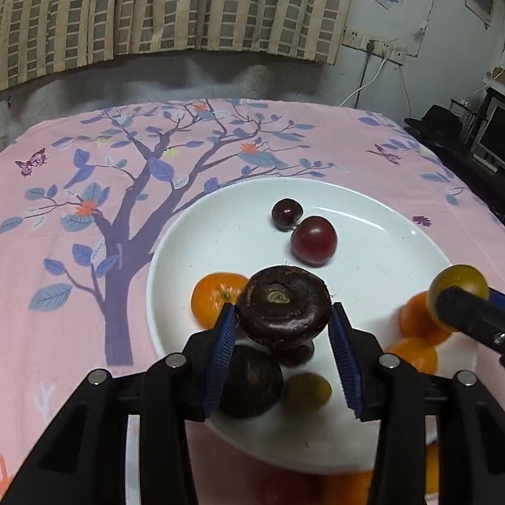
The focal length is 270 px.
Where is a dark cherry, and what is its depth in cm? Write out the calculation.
Position in the image: (286, 213)
Opposite edges: (276, 227), (294, 200)
Apparent size = √((294 - 276)² + (227 - 200)²) = 32 px
Physical size ≈ 3.0 cm
Depth = focal length × physical size / apparent size = 270 × 3.0 / 32 = 25.3 cm
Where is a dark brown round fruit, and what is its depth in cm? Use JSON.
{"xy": [283, 309], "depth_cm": 10.7}
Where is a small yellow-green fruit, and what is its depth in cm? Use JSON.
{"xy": [307, 391], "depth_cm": 12.9}
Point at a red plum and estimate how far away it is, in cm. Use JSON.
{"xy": [314, 241], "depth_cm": 21.1}
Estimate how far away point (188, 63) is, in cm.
74.3
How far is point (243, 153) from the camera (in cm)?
34.7
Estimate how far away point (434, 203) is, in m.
0.35
